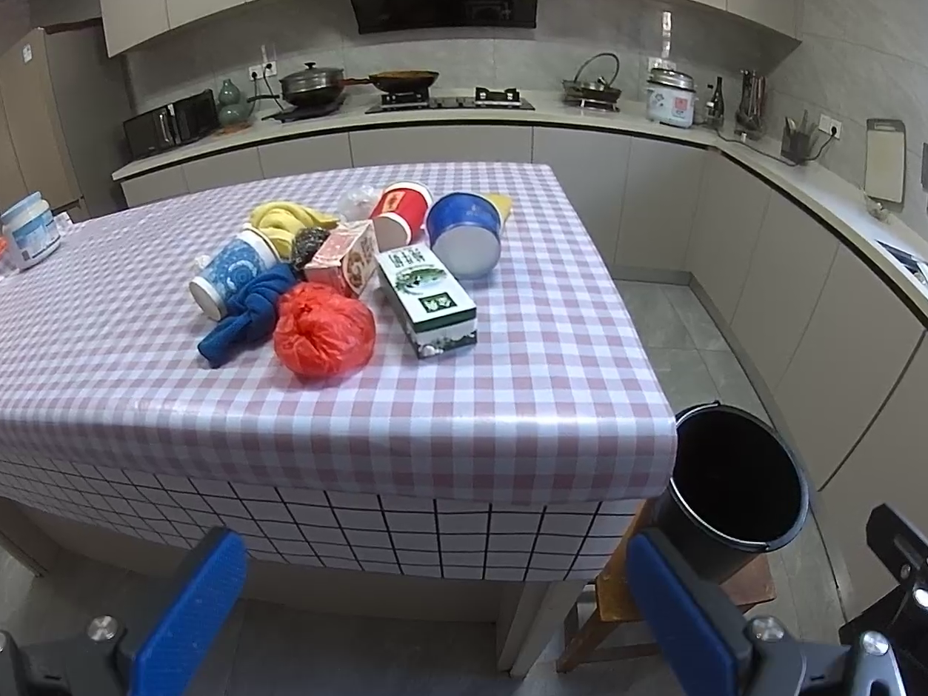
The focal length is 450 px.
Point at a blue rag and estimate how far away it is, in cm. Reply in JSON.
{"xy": [247, 315], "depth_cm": 38.0}
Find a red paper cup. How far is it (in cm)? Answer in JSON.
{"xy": [402, 209], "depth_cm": 48.0}
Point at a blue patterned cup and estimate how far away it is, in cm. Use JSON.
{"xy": [233, 269], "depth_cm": 40.6}
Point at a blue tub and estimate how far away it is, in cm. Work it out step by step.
Position in the image: (466, 233)
Edge pixels: (426, 233), (499, 238)
Span in pixels = sqrt((499 - 426)^2 + (238 - 233)^2) = 73 px
Real span: about 7.0 cm
Distance = focal length * real span / span in pixels = 450 * 7.0 / 73 = 43.2 cm
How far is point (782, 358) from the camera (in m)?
1.26
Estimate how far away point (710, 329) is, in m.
1.77
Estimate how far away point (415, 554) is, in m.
0.44
